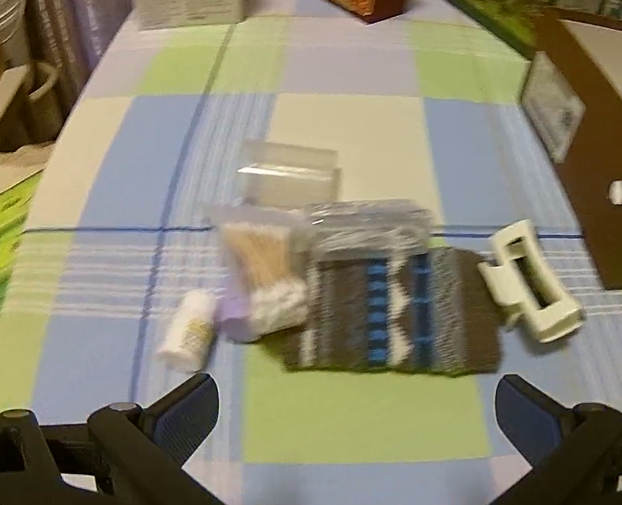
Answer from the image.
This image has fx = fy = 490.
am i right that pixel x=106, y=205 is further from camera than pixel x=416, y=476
Yes.
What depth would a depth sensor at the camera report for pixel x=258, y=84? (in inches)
Its depth is about 18.9 in.
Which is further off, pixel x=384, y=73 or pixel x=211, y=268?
Pixel x=384, y=73 is deeper.
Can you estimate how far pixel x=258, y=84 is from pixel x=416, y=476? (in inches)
Around 15.3 in.
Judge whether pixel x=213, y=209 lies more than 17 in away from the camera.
No.
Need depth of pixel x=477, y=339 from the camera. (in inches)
Pixel x=477, y=339 sits about 11.6 in away.
